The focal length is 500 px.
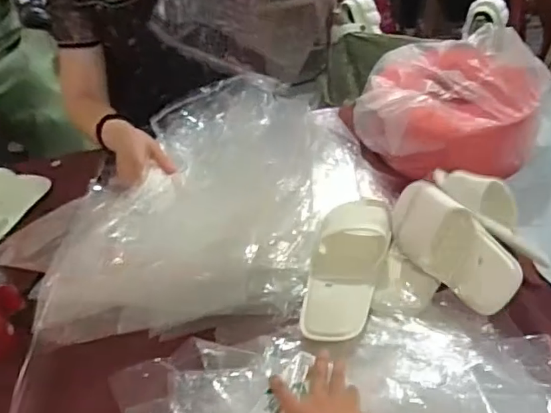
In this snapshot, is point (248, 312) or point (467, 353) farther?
point (248, 312)

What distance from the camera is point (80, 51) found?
1.109 metres

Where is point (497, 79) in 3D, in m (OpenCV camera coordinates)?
(0.362, -0.202, 0.792)

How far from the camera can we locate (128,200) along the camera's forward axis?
0.844m

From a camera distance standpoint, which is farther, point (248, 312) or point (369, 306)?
point (248, 312)

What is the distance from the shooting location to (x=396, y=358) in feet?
1.867

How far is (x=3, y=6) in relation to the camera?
1823 mm

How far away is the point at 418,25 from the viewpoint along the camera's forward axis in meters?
2.270

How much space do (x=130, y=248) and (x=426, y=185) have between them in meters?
0.428

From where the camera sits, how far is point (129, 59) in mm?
1096

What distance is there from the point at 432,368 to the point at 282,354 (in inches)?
7.41

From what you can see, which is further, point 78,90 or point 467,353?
point 78,90

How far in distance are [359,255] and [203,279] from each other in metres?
0.223

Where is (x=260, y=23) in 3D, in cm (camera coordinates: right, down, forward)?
(-1.5, -31.6, 95.8)

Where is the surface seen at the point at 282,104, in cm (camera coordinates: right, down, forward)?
(2.3, -17.7, 94.1)

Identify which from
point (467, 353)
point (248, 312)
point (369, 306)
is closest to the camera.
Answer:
point (467, 353)

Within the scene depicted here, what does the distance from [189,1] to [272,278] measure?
0.475m

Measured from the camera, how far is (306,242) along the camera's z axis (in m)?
0.765

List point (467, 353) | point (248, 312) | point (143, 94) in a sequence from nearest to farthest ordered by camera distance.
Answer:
point (467, 353) < point (248, 312) < point (143, 94)

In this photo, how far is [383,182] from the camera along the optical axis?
858mm

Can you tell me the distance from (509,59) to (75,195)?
787mm

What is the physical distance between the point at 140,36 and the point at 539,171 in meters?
0.786

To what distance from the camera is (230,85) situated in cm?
98.4
